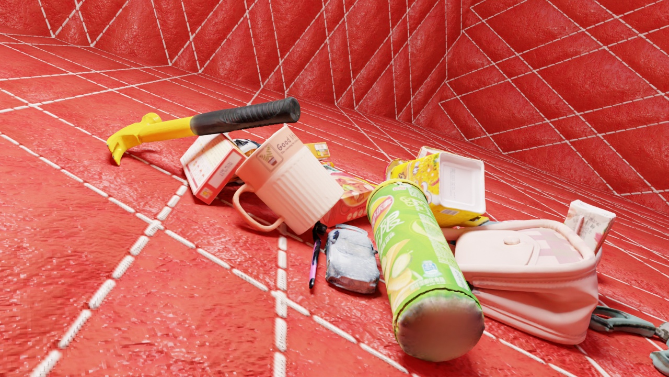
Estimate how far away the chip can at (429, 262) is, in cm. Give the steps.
Edges: (402, 178), (443, 361)
True span across the view ≈ 17.9 cm
Span in pixels = √((443 - 402)² + (361 - 178)²) = 188 px
Focal length ≈ 480 px
Distance = focal length × true span / span in pixels = 480 × 17.9 / 188 = 45.7 cm
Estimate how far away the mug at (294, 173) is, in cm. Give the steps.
Edges: (250, 155), (313, 225)
True span across the view ≈ 11.2 cm
Span in pixels = √((313 - 250)² + (225 - 155)²) = 94 px
Distance = focal length × true span / span in pixels = 480 × 11.2 / 94 = 57.2 cm
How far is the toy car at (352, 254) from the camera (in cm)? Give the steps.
Edges: (352, 226), (352, 291)
True span across the view ≈ 7.0 cm
Span in pixels = 291 - 226 = 65 px
Distance = focal length × true span / span in pixels = 480 × 7.0 / 65 = 51.7 cm
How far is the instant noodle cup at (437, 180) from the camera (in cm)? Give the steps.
Edges: (385, 178), (484, 178)
True span across the view ≈ 13.9 cm
Span in pixels = 484 - 385 = 99 px
Distance = focal length × true span / span in pixels = 480 × 13.9 / 99 = 67.4 cm
